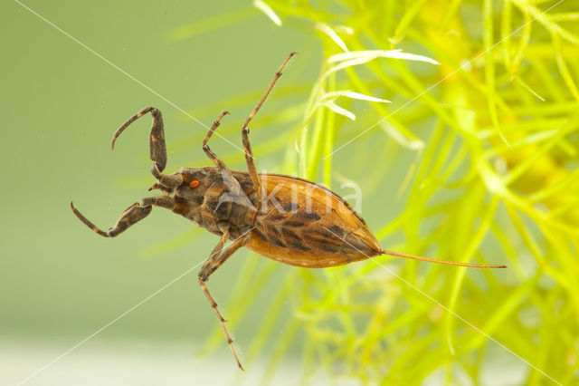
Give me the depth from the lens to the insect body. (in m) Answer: Approximately 0.070 m
